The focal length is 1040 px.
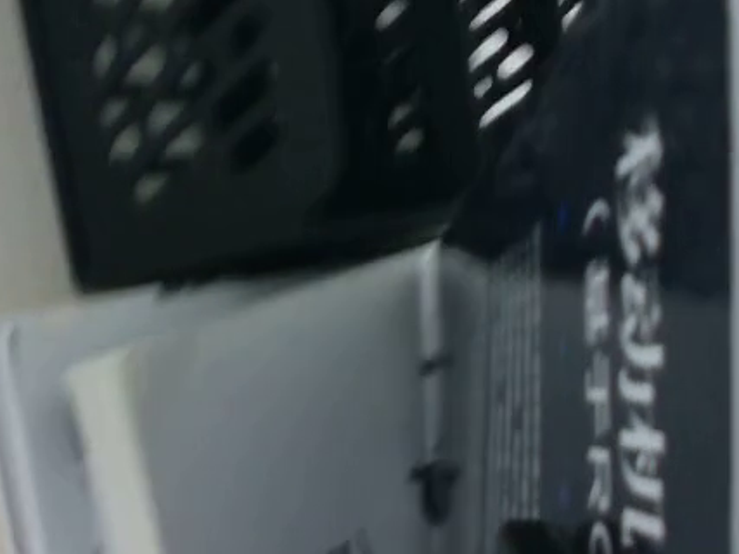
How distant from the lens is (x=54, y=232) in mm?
347

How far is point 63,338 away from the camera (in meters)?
0.248

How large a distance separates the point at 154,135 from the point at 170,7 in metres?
0.037

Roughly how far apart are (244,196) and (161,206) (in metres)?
0.034

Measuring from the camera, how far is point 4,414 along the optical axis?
0.240 metres

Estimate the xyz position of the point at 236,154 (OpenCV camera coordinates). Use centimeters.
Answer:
(-3.8, -3.4, 29.5)

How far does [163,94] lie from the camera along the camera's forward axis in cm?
30.9

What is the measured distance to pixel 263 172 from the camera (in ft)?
0.942

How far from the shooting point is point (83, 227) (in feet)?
1.105

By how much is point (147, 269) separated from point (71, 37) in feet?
0.260

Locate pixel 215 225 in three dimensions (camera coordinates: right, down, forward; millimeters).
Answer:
(-44, -15, 298)

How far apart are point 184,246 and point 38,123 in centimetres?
8.4

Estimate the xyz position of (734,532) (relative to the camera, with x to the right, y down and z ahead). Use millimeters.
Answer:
(27, 19, 80)

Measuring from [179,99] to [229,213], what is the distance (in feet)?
0.130

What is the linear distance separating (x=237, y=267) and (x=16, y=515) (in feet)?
0.317

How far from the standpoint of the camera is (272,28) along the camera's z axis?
11.15 inches

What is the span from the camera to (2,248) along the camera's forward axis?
329 mm

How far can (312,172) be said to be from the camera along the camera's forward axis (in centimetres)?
27.8
